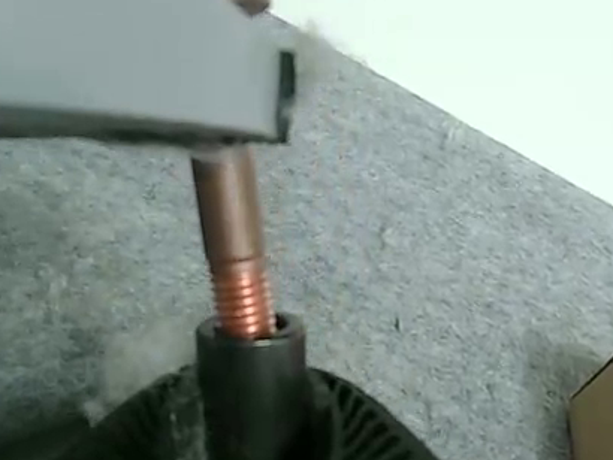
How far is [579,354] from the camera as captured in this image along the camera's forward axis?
315 millimetres

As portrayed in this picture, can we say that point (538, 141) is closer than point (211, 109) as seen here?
No

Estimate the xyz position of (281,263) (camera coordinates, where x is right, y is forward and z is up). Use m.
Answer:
(-0.011, 0.294, -0.015)

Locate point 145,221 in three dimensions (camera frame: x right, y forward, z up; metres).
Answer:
(-0.069, 0.286, 0.003)

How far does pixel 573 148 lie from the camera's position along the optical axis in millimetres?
435

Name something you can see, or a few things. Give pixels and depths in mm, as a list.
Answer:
- short black cylindrical sleeve [251, 441]: 105 mm

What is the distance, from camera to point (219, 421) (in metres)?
0.106

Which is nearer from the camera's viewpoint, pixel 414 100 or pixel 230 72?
pixel 230 72

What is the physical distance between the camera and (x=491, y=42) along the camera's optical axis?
1.410 feet

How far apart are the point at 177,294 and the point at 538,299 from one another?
0.183m

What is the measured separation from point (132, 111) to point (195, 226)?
232 mm

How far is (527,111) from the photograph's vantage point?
0.438 m

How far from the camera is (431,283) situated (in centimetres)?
31.8

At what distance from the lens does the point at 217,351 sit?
10.5cm

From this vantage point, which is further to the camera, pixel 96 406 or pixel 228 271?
pixel 96 406

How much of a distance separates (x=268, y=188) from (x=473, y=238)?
113mm

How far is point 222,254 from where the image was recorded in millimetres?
106

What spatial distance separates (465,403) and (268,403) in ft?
0.599
